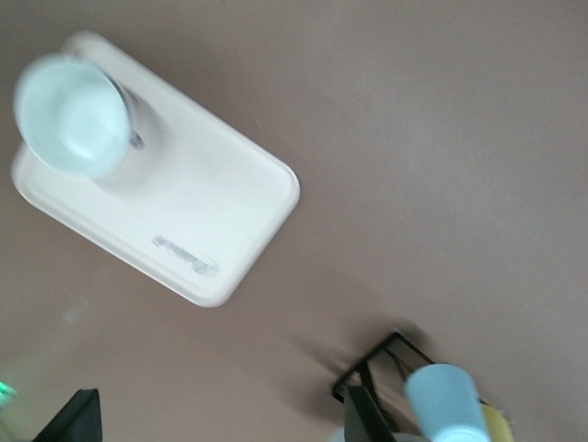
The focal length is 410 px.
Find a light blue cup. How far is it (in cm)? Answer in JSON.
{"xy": [442, 396], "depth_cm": 43.6}
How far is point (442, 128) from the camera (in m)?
0.461
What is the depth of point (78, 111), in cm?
46.7
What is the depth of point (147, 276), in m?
0.555
